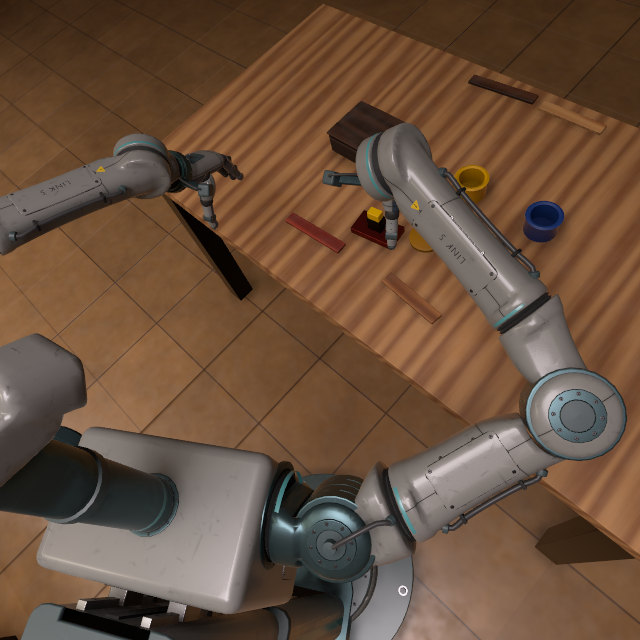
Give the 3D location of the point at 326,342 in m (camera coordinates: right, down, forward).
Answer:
(0.024, 0.084, 1.892)

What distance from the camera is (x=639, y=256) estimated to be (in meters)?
1.02

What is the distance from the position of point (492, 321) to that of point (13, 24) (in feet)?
13.58

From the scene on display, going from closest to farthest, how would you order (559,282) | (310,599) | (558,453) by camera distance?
(558,453)
(559,282)
(310,599)

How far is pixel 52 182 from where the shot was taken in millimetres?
673

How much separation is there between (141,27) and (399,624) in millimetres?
3385

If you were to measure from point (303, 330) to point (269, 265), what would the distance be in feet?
2.52

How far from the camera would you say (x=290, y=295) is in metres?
2.02

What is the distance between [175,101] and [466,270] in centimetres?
259.1

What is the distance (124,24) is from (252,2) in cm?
83.2

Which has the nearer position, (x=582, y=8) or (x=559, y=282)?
(x=559, y=282)

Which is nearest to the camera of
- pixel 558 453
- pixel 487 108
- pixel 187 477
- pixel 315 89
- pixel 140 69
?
pixel 558 453

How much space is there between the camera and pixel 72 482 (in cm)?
42.0

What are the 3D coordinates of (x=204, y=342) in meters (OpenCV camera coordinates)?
(-0.457, 0.089, 1.995)

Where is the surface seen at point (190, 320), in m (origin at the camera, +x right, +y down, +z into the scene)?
(-0.527, 0.002, 2.055)

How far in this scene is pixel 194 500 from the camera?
571mm

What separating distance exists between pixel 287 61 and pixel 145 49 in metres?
1.92

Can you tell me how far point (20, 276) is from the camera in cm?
234.8

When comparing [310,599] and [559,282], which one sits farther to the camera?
[310,599]

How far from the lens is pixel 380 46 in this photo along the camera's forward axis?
1.46 m

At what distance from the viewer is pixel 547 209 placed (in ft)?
3.51

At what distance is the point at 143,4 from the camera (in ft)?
10.47
